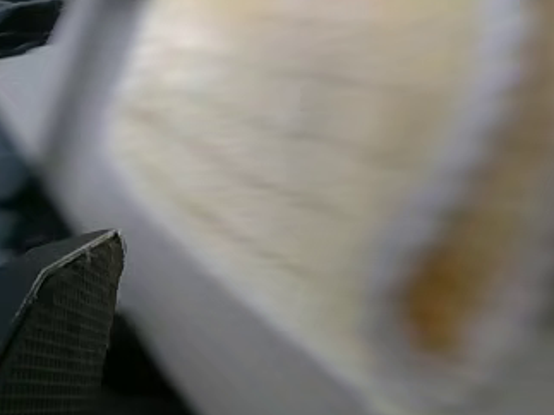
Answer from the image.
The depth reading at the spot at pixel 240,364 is 20.0 centimeters.
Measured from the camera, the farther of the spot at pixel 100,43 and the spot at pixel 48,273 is the spot at pixel 100,43.
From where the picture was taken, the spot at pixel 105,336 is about 9.2 centimeters away.
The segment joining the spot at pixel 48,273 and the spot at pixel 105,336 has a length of 1.9 centimeters.
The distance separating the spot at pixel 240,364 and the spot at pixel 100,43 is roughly 20.2 centimeters.
